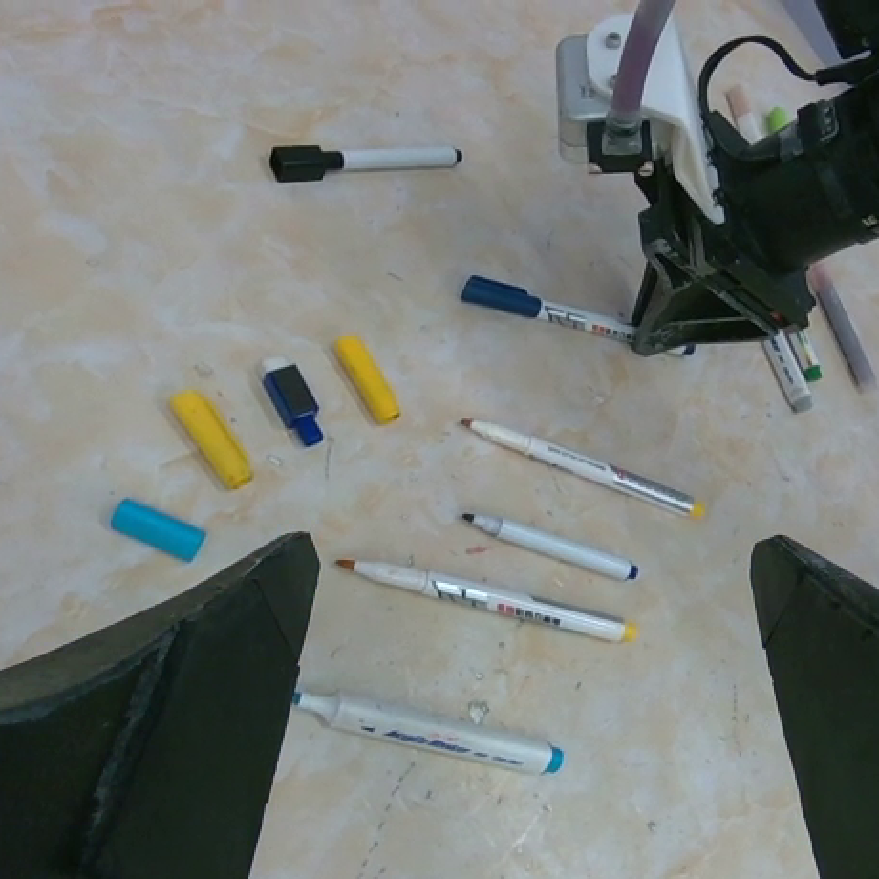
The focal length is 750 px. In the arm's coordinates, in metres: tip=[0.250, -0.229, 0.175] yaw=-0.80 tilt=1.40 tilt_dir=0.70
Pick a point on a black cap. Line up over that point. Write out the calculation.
Black cap: pixel (295, 163)
Going straight down, the gripper lands at: (365, 699)
Offset right in the picture ≈ -0.066 m
Offset up in the picture ≈ 0.236 m
Picture right, in the arm's axes = (cos(yaw), sin(yaw)) = (cos(-0.80), sin(-0.80)) = (0.697, -0.717)
Picture up, in the arm's axes = (-sin(yaw), cos(yaw)) = (0.717, 0.697)
Move = offset right * picture right + offset up * picture up = -0.066 * (0.697, -0.717) + 0.236 * (0.717, 0.697) = (0.123, 0.212) m
New position = tip + move = (0.250, -0.229) + (0.123, 0.212) = (0.373, -0.017) m
Distance to move = sqrt(0.123^2 + 0.212^2) = 0.245 m
Already lined up (within 0.02 m)? 0.245 >= 0.02, so no
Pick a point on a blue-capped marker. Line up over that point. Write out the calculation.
Blue-capped marker: pixel (285, 386)
Going straight down, the gripper lands at: (365, 699)
Offset right in the picture ≈ -0.049 m
Offset up in the picture ≈ 0.117 m
Picture right, in the arm's axes = (cos(yaw), sin(yaw)) = (cos(-0.80), sin(-0.80)) = (0.697, -0.717)
Picture up, in the arm's axes = (-sin(yaw), cos(yaw)) = (0.717, 0.697)
Move = offset right * picture right + offset up * picture up = -0.049 * (0.697, -0.717) + 0.117 * (0.717, 0.697) = (0.050, 0.117) m
New position = tip + move = (0.250, -0.229) + (0.050, 0.117) = (0.300, -0.112) m
Distance to move = sqrt(0.050^2 + 0.117^2) = 0.127 m
Already lined up (within 0.02 m)? 0.127 >= 0.02, so no
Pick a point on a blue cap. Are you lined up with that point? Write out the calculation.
Blue cap: pixel (480, 291)
Going straight down, the gripper lands at: (365, 699)
Offset right in the picture ≈ 0.032 m
Offset up in the picture ≈ 0.201 m
Picture right, in the arm's axes = (cos(yaw), sin(yaw)) = (cos(-0.80), sin(-0.80)) = (0.697, -0.717)
Picture up, in the arm's axes = (-sin(yaw), cos(yaw)) = (0.717, 0.697)
Move = offset right * picture right + offset up * picture up = 0.032 * (0.697, -0.717) + 0.201 * (0.717, 0.697) = (0.166, 0.117) m
New position = tip + move = (0.250, -0.229) + (0.166, 0.117) = (0.416, -0.112) m
Distance to move = sqrt(0.166^2 + 0.117^2) = 0.203 m
Lined up (within 0.02 m)? 0.203 >= 0.02, so no
